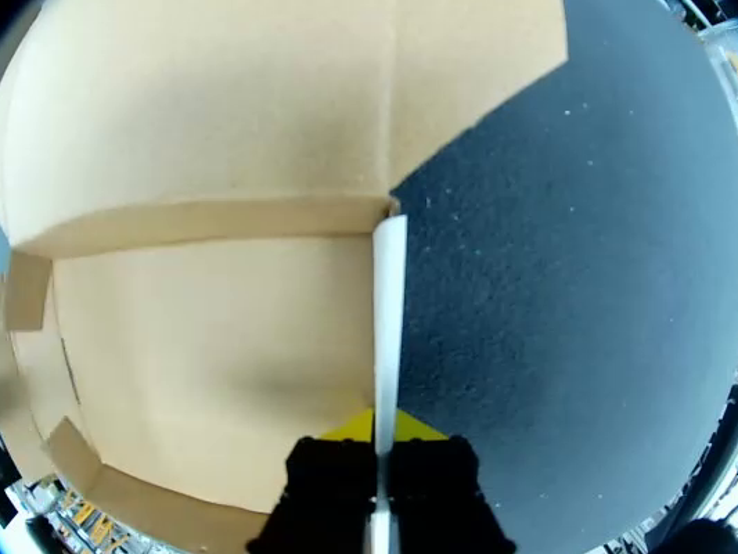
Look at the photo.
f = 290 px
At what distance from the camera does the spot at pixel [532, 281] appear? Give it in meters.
That's 0.097 m.
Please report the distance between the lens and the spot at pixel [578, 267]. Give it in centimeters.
I'd estimate 9.6 cm.
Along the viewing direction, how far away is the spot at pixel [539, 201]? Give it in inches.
Estimated at 3.7 in.
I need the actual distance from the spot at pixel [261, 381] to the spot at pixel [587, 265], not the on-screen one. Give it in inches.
Roughly 5.5 in.
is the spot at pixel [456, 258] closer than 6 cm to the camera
No
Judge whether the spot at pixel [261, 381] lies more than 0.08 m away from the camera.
Yes
